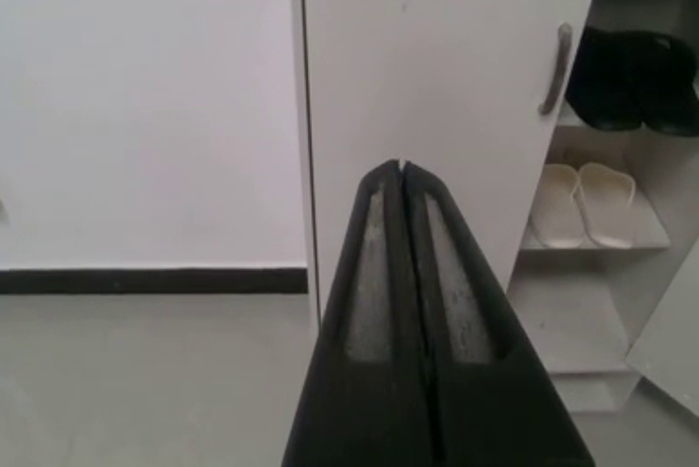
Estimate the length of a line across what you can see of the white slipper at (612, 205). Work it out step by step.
True span: about 8.6 cm
Edges: (578, 204), (631, 206)
Apparent span = sqrt((631 - 578)^2 + (206 - 204)^2) = 53 px
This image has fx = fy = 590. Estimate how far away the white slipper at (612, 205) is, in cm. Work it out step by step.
Depth = focal length * true span / apparent span = 590 * 8.6 / 53 = 95.7 cm
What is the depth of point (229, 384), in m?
1.149
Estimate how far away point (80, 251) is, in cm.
120.3
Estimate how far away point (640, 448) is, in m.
1.090
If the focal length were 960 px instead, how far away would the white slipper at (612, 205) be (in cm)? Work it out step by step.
Depth = focal length * true span / apparent span = 960 * 8.6 / 53 = 155.8 cm
